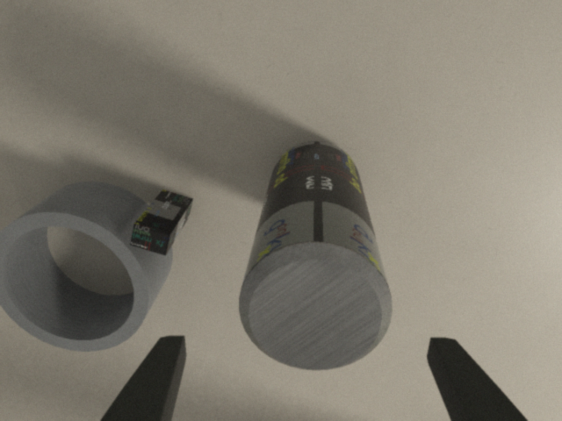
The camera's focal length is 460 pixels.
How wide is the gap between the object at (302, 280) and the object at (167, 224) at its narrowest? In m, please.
Approximately 0.05 meters
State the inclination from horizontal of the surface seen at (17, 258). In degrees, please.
Approximately 90 deg
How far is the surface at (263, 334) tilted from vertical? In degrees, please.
Approximately 90 deg
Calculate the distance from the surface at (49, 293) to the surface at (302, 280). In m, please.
Approximately 0.22 meters
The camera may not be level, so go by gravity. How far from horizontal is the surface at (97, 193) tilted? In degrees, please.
Approximately 90 deg
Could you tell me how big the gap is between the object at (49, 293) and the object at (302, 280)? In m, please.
Approximately 0.07 meters
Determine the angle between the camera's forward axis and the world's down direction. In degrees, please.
Approximately 24 deg
